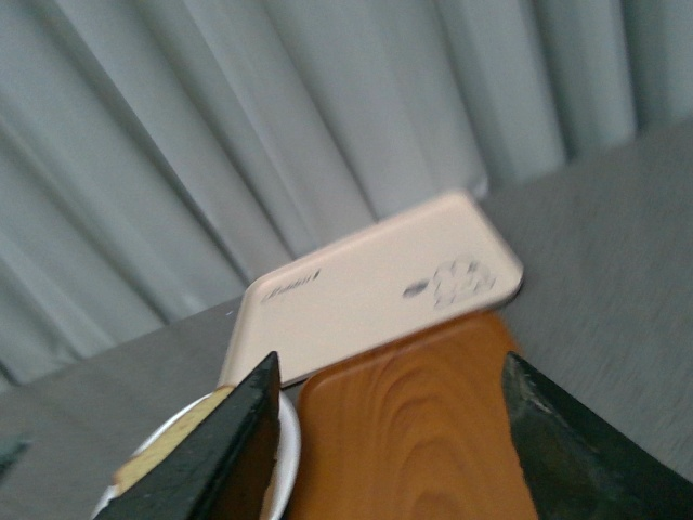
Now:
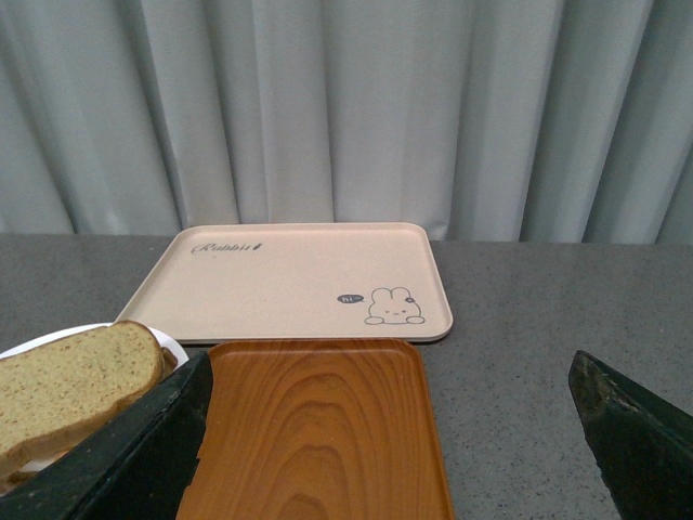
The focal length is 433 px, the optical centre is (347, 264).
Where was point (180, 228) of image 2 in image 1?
[245, 284]
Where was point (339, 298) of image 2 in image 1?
[404, 293]
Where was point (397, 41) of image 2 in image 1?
[360, 32]
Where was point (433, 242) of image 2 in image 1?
[479, 200]
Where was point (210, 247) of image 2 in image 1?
[276, 292]
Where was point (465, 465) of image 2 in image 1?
hidden
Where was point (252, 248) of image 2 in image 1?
[312, 278]
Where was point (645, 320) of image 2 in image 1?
out of view
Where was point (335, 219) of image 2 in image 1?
[375, 218]
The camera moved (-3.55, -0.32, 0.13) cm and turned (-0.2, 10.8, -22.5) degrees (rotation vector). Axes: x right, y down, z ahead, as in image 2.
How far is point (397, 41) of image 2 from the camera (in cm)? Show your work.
In image 1: (360, 32)
Lens distortion: small
Without the rotation = (360, 32) rotated by (0.2, -10.8, 22.5) degrees = (368, 39)
Parallax in x = 368 - 397 = -29 px
Pixels from centre = 368 - 347 = 21 px
Depth = (focal length · move right - pixels from centre · move ahead) / parallax = (433 · (-3.55) - 21 · 0.13) / (-29) = (-1537.15 - 2.73) / (-29) = -1539.88 / (-29) = 53.1 cm
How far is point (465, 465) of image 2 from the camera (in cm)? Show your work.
In image 1: hidden, so can't triangulate
Depth by eye ≈ 33.8 cm
